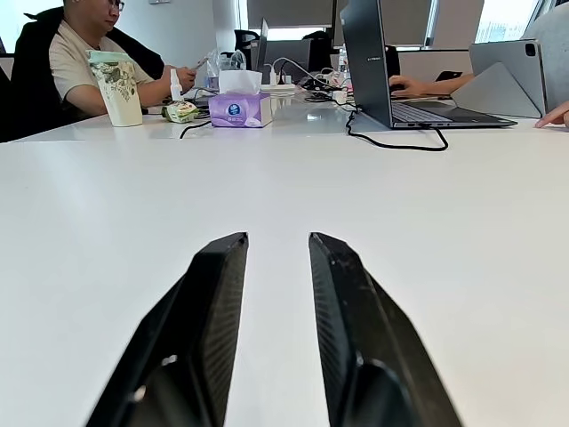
Estimate the true distance between the spot at pixel 520,283 and the tissue box seen at 238,108.
Options: 38.1 cm | 57.8 cm
-> 57.8 cm
Camera distance of the spot at pixel 520,283?
Options: 9.2 cm | 16.8 cm
-> 16.8 cm
What is the distance between the camera and the patterned cup seen at 116,75?
Options: 57.8 cm | 442.1 cm | 224.3 cm | 113.8 cm
-> 57.8 cm
I'd like to know which is nearer the camera: the tissue box seen at 238,108 or the spot at pixel 161,255.
Options: the tissue box seen at 238,108 | the spot at pixel 161,255
-> the spot at pixel 161,255
The spot at pixel 177,177 is it farther from camera than the spot at pixel 526,307?
Options: Yes | No
-> Yes
Of the spot at pixel 69,316 and the spot at pixel 368,295, which has the smaller depth?
Options: the spot at pixel 368,295 | the spot at pixel 69,316
-> the spot at pixel 368,295
How far into the scene is the spot at pixel 81,324, counting from the camera?
Options: 29.4 cm | 15.3 cm
-> 15.3 cm
how far the patterned cup seen at 116,75 from the spot at pixel 526,307
Options: 115.7 cm | 75.5 cm
-> 75.5 cm
